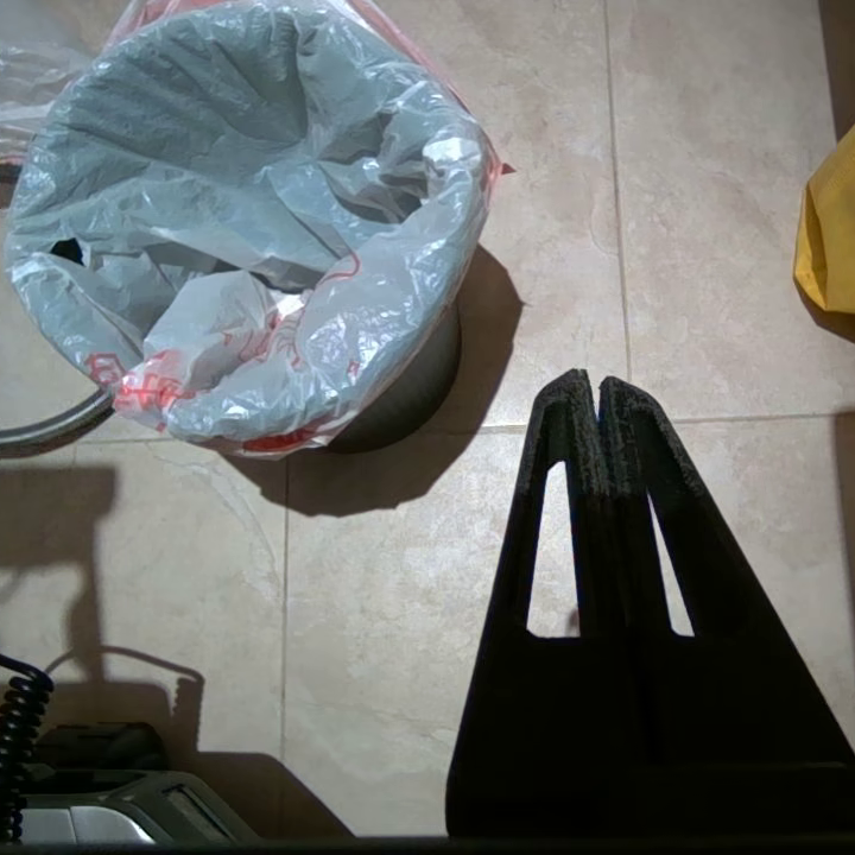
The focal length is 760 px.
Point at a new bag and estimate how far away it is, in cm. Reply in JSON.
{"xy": [248, 236], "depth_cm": 54.9}
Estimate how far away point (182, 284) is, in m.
0.51
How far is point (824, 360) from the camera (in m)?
0.68
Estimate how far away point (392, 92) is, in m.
0.45
